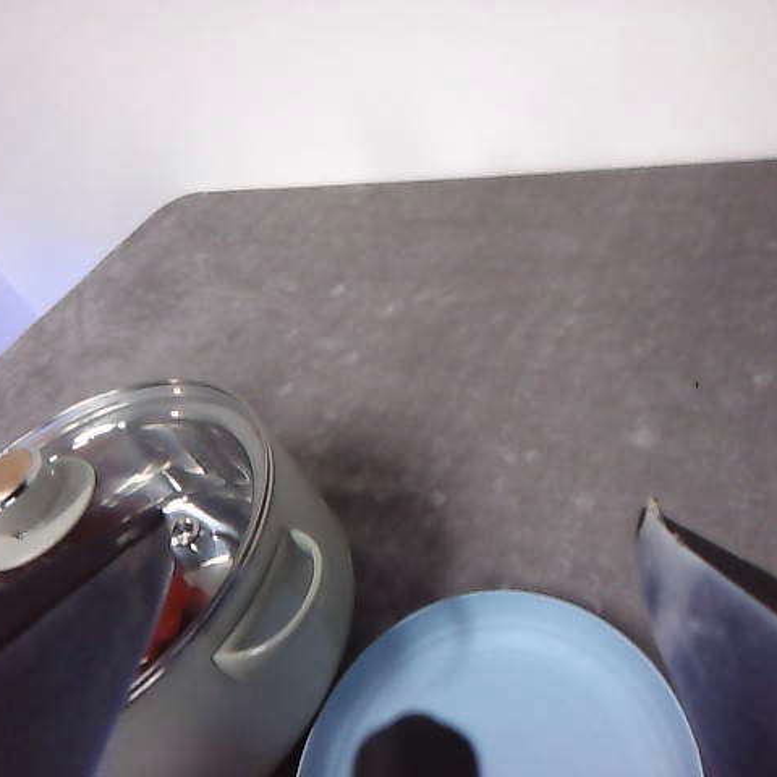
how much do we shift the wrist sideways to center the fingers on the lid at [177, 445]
14.9 cm left.
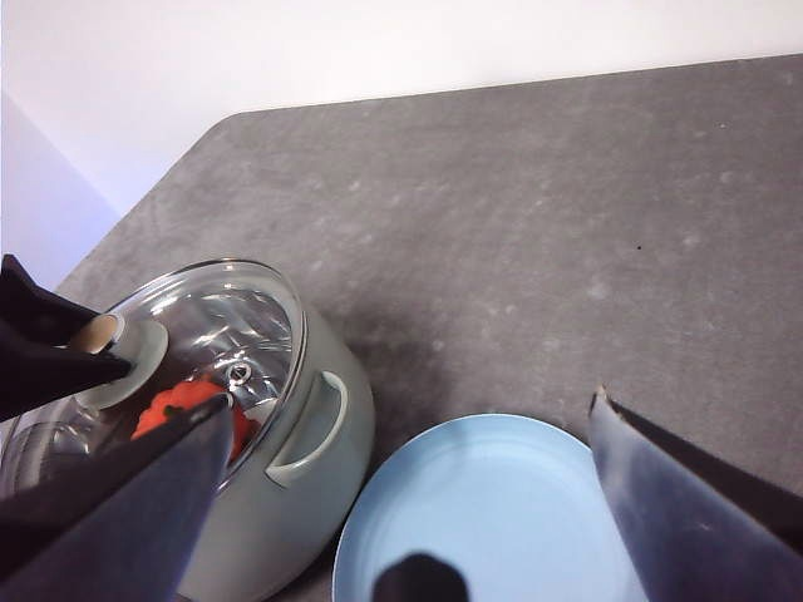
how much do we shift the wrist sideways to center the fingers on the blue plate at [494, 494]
5.9 cm right.
